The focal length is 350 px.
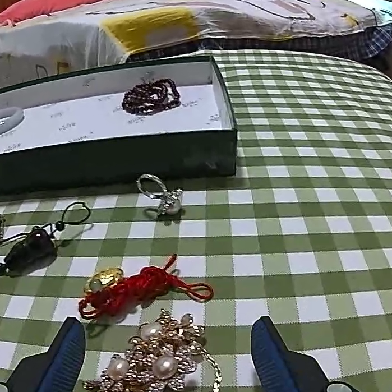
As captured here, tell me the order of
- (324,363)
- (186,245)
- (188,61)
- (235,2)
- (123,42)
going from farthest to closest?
(235,2), (123,42), (188,61), (186,245), (324,363)

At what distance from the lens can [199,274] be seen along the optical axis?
0.17 m

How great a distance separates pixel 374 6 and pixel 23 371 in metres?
1.88

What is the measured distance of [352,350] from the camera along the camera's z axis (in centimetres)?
12.7

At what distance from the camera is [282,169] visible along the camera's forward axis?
0.799 feet

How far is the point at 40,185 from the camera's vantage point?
0.23m

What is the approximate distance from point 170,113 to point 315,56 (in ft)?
1.27

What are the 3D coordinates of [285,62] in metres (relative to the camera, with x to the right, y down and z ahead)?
(0.156, -0.231, 0.554)

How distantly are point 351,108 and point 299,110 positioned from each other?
6.4 cm

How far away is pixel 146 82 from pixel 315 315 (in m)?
0.33

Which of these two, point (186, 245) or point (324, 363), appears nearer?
point (324, 363)

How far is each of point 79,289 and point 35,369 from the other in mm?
90

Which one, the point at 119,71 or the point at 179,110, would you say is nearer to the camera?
the point at 179,110

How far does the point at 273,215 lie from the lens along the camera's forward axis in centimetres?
20.3

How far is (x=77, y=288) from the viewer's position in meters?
0.16

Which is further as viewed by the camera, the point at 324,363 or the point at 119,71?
the point at 119,71

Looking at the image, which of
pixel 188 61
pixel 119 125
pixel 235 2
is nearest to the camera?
pixel 119 125

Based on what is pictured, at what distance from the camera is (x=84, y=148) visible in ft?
0.71

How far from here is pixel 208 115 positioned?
1.053 feet

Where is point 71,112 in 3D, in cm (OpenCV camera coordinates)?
(-13.7, -9.6, 36.3)

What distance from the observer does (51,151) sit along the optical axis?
0.712ft

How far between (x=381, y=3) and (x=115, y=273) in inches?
71.66

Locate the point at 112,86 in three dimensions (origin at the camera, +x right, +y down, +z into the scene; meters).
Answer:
(-0.098, -0.134, 0.395)
